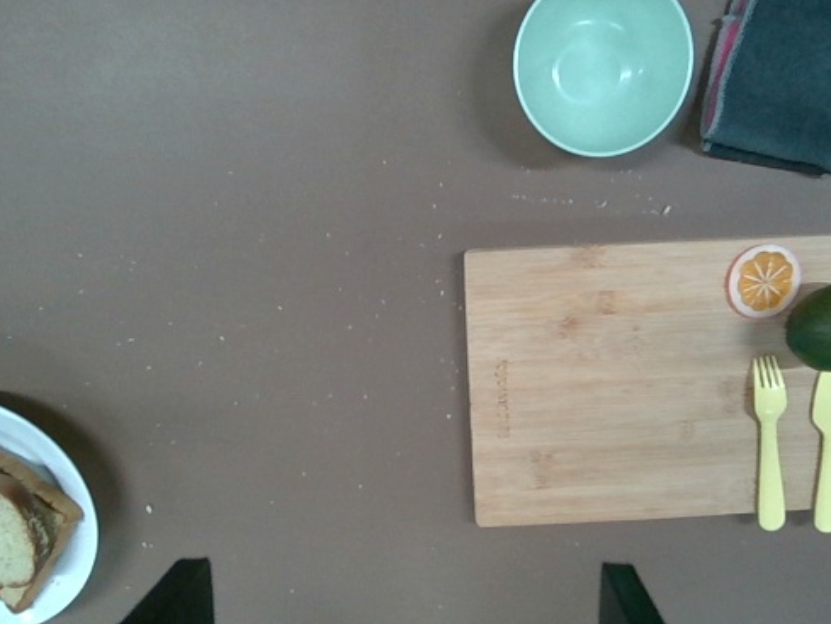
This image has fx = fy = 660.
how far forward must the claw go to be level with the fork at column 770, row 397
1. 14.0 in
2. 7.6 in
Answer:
1. 14.0 in
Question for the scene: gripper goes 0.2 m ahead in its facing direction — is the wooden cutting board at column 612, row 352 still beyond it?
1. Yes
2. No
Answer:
1. Yes
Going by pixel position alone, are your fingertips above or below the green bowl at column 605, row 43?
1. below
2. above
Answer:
1. below
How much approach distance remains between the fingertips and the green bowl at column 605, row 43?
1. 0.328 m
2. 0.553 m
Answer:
1. 0.328 m
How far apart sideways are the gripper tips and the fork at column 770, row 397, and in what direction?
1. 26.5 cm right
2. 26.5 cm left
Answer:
1. 26.5 cm right
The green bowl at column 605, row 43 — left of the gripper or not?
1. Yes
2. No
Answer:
2. No
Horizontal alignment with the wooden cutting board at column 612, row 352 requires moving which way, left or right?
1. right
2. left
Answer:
1. right
